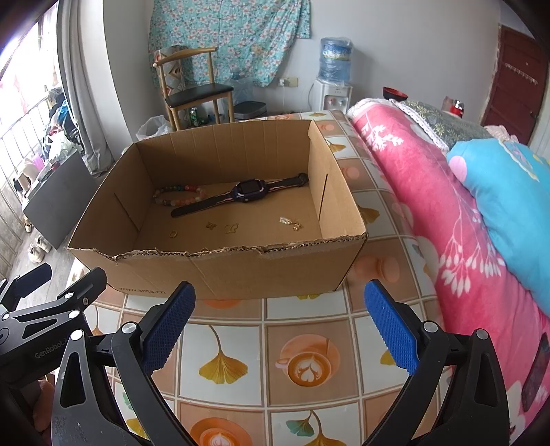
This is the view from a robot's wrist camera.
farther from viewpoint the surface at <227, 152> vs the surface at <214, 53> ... the surface at <214, 53>
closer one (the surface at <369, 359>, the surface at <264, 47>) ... the surface at <369, 359>
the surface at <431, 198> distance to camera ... 0.306m
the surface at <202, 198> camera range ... 0.322m
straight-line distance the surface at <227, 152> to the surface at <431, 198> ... 0.360m
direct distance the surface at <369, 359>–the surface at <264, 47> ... 1.894m
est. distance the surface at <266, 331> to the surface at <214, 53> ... 1.889m
